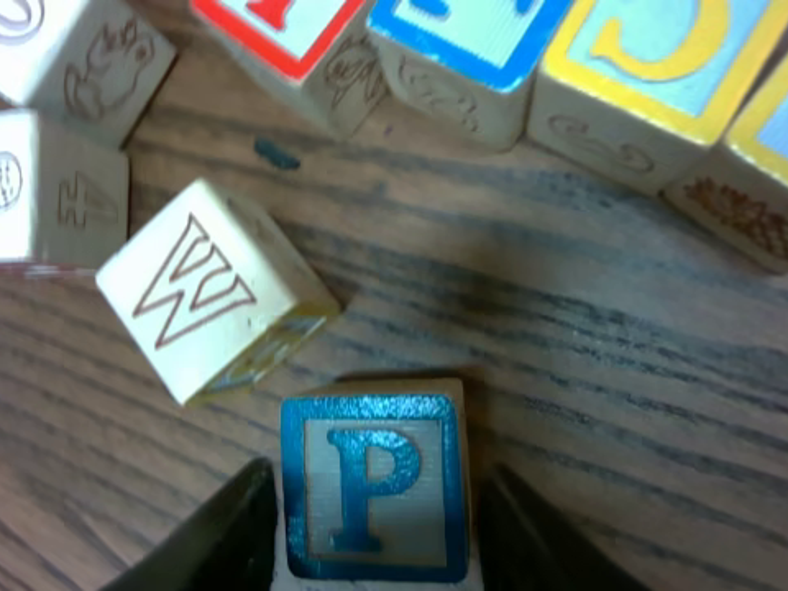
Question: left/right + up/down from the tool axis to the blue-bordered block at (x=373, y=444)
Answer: Right: 0.0cm; up: 1.1cm.

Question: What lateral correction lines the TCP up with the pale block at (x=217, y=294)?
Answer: Left: 2.8cm.

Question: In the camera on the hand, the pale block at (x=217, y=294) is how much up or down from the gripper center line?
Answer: Up: 3.2cm.

